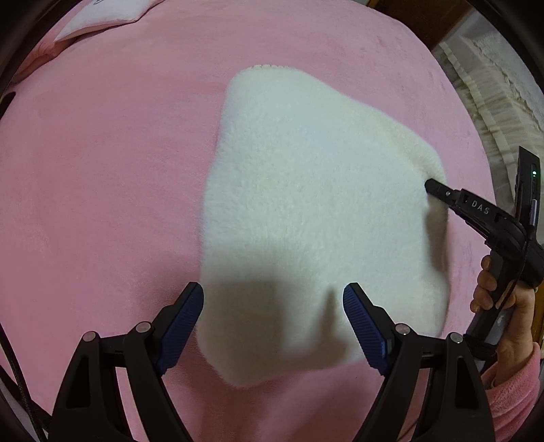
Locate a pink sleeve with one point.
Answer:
(513,385)

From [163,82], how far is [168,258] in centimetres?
21.8

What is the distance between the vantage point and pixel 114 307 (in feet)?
0.51

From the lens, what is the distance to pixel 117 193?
0.17 metres

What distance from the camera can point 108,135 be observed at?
0.17 m

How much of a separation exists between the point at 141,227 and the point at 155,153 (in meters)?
0.08

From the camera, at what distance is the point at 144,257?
166 millimetres

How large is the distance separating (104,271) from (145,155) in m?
0.12

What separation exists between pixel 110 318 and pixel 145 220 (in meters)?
0.11

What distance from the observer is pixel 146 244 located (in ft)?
0.55

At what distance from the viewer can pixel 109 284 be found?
15.8 centimetres

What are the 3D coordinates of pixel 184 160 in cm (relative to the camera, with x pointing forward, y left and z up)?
(18.4, 8.5, 6.9)

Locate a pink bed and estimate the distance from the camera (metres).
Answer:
(102, 169), 0.165 metres

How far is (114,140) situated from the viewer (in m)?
0.17

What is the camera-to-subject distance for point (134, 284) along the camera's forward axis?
0.530ft

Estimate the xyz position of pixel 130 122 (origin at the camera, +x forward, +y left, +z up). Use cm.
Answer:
(17.9, 16.4, 12.7)
